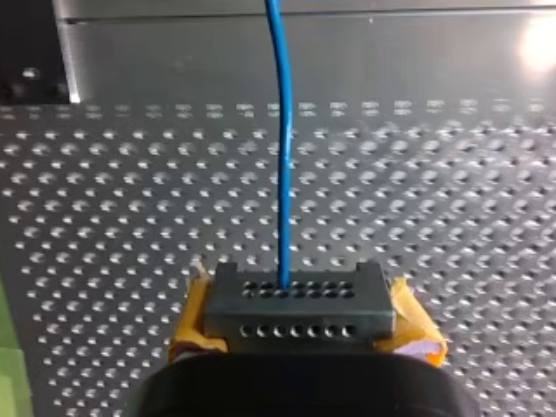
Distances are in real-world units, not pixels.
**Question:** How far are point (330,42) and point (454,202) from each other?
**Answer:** 0.131 m

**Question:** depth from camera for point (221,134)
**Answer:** 0.345 m

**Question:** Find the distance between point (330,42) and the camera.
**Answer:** 0.320 m

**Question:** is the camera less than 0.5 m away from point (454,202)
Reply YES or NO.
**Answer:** YES

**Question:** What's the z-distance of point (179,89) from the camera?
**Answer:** 0.338 m

